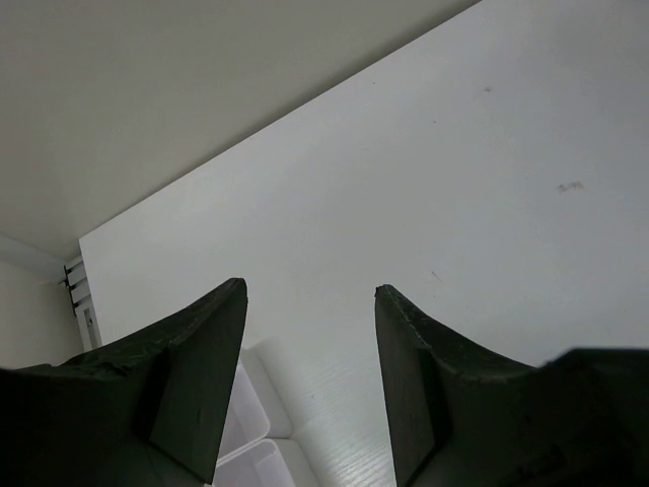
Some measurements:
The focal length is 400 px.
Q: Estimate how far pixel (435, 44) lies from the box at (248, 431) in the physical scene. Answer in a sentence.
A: distance from the box at (248, 431) to pixel (435, 44) is roughly 55.2 centimetres
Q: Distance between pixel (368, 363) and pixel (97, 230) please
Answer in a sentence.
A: Measured in 3D, the distance from pixel (368, 363) to pixel (97, 230) is 42.0 centimetres.
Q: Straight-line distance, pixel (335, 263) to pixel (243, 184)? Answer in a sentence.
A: Measured point to point, pixel (335, 263) and pixel (243, 184) are 17.6 centimetres apart.
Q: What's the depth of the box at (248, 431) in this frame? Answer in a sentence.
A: From where the picture was taken, the box at (248, 431) is about 38.2 centimetres away.
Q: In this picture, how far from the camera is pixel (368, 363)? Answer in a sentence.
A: From where the picture was taken, pixel (368, 363) is about 39.2 centimetres away.
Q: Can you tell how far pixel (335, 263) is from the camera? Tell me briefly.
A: The image puts pixel (335, 263) at a depth of 44.8 centimetres.
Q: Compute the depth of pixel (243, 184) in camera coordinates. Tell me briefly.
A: Pixel (243, 184) sits 52.9 centimetres from the camera.
